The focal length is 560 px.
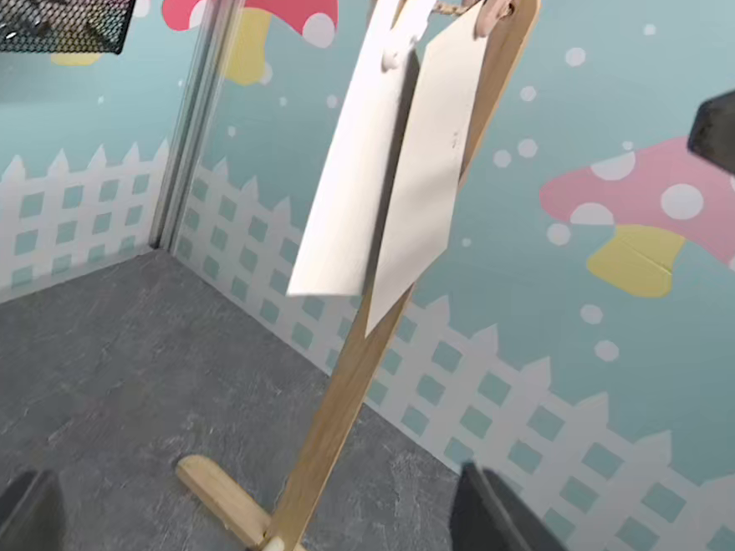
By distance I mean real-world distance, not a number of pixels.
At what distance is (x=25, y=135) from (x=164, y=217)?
0.297m

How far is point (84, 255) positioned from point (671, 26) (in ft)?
2.388

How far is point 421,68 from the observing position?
0.745 ft

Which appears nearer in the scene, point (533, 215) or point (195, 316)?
point (533, 215)

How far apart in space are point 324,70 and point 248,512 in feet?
1.575

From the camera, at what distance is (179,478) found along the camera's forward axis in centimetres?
53.5

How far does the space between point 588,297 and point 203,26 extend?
1.858ft

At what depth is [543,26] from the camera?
597 mm

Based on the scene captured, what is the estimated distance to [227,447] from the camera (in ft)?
1.942

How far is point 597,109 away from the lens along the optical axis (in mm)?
603

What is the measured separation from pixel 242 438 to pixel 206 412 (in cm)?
4.6

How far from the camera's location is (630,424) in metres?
0.683

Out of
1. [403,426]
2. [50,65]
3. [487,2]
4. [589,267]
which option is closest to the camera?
[487,2]

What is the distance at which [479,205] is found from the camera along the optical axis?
677 mm

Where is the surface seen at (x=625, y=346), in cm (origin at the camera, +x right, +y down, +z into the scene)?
(25.6, 6.2, 66.2)

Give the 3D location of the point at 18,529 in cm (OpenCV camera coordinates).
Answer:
(-4.7, 3.2, 7.3)

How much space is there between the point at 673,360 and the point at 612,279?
8.9 cm

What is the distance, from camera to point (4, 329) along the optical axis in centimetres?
56.7

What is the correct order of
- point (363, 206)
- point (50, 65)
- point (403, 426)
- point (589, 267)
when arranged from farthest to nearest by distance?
point (403, 426) > point (589, 267) > point (50, 65) > point (363, 206)

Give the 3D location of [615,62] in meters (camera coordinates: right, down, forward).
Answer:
(0.236, -0.199, 0.585)

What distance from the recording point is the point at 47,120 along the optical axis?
576 millimetres

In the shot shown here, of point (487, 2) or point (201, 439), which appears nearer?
point (487, 2)

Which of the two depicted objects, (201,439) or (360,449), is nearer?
(201,439)
